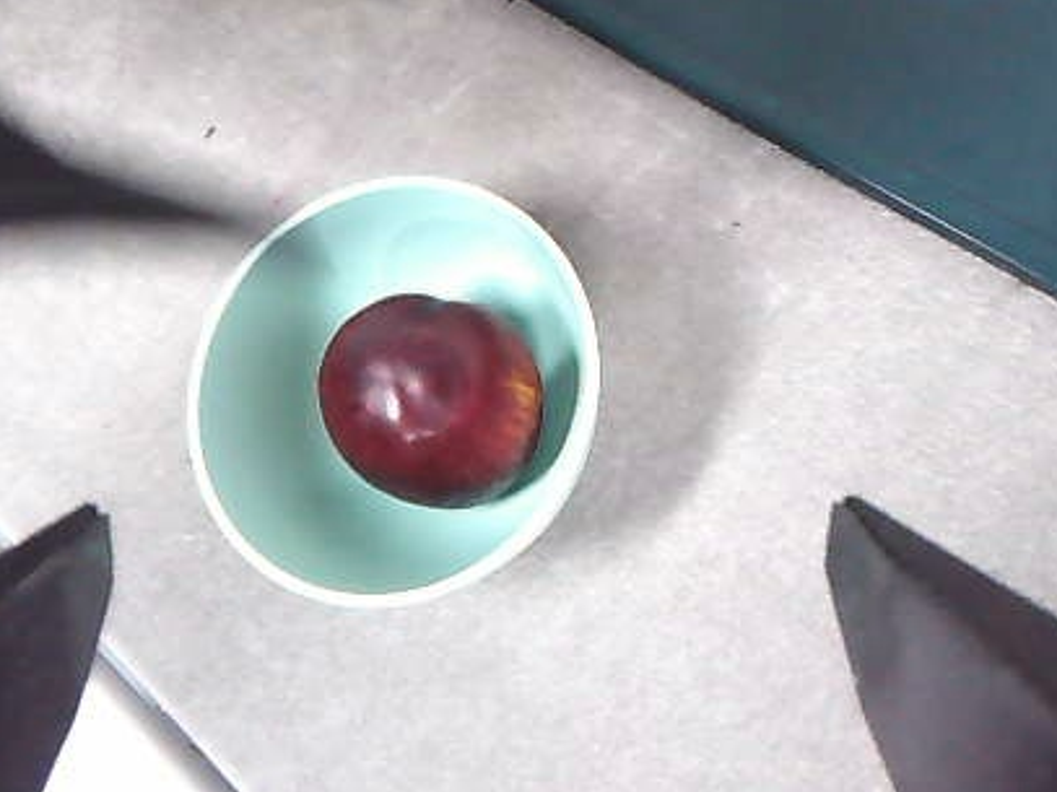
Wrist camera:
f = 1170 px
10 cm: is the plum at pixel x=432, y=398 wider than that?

No.

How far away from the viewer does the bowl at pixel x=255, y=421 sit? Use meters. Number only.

0.34

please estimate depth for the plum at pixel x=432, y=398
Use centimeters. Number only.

31

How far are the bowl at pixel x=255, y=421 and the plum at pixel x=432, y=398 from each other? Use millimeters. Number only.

65

